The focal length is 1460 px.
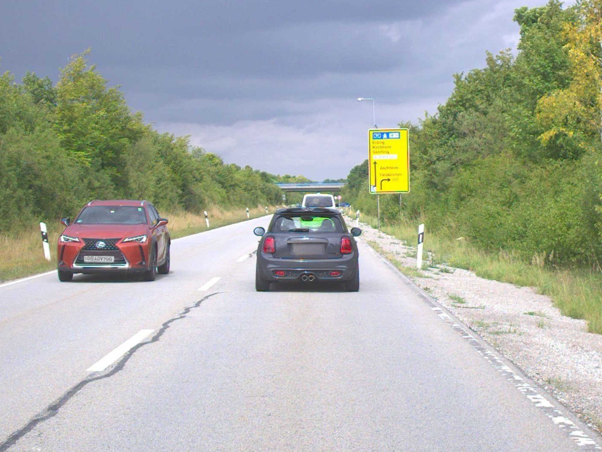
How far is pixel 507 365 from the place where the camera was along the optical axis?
13.1 metres

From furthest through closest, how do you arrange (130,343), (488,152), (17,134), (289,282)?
(488,152) > (17,134) > (289,282) > (130,343)

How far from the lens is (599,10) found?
36.9m

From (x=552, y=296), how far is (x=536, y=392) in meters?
14.2

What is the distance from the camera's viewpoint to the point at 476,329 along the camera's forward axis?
1672 centimetres

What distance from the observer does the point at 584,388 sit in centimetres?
1203

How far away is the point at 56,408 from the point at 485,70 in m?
63.0

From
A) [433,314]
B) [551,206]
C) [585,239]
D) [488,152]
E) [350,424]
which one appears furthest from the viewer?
[488,152]

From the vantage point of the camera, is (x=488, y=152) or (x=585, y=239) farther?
(x=488, y=152)

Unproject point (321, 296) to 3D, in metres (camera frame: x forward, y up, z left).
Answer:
(22.24, -1.06, -0.32)

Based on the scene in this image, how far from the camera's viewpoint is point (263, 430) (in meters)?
9.57

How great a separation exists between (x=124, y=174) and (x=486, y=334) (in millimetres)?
53657

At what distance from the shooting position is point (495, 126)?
65640 millimetres

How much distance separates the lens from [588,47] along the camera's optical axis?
35926 mm

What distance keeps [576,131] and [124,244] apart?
19311 mm

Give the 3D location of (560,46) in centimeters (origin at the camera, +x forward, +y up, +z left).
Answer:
(4364, 536, -778)

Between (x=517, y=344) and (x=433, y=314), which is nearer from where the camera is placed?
(x=517, y=344)

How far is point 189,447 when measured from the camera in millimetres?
8793

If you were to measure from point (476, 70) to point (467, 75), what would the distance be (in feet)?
1.71

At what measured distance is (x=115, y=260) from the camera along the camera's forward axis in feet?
92.1

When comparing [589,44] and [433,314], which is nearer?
[433,314]

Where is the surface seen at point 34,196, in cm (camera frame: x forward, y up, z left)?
(5105, 102, 927)

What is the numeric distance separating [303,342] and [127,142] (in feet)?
187
